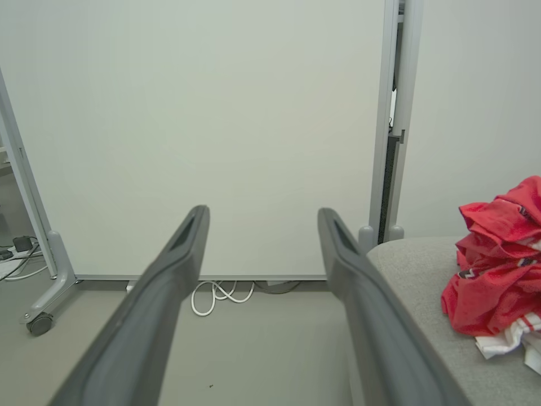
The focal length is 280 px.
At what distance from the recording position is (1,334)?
0.776 meters

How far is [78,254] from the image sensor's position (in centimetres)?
87.9

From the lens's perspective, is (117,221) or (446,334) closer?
(446,334)

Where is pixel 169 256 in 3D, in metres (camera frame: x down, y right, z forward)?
(0.016, -0.030, 0.081)

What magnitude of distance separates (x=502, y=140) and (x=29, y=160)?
4.172 ft

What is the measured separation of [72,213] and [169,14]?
634 millimetres

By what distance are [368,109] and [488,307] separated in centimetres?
52.0

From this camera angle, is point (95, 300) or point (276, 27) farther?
point (95, 300)

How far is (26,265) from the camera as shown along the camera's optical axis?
111.8 cm

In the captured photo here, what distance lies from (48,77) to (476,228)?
0.941 metres

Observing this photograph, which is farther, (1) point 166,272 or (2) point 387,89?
(2) point 387,89

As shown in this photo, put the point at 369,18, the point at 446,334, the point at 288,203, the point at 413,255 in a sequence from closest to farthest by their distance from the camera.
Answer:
the point at 446,334, the point at 413,255, the point at 369,18, the point at 288,203

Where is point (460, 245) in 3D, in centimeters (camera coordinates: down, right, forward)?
(5.1, 22.8, 32.9)

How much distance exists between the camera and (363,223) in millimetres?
778

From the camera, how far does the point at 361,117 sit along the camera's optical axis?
0.670m

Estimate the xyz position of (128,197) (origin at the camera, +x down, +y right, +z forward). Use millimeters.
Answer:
(-17, -414, 789)

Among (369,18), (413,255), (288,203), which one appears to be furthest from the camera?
(288,203)

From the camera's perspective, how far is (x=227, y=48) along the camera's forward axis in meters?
0.629

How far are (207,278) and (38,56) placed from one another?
0.755 m

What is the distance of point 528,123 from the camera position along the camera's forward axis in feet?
2.108

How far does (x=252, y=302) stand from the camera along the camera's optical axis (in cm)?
86.3

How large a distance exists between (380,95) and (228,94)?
1.187 ft

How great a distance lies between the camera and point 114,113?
69.9 cm
